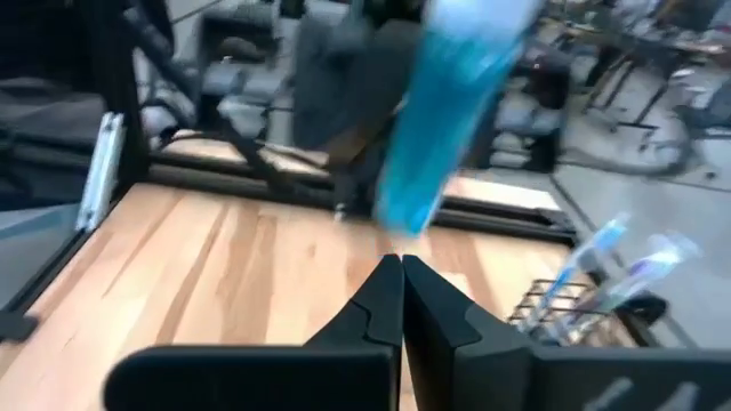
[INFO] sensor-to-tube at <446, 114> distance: 93mm
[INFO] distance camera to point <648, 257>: 328mm
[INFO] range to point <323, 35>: 151mm
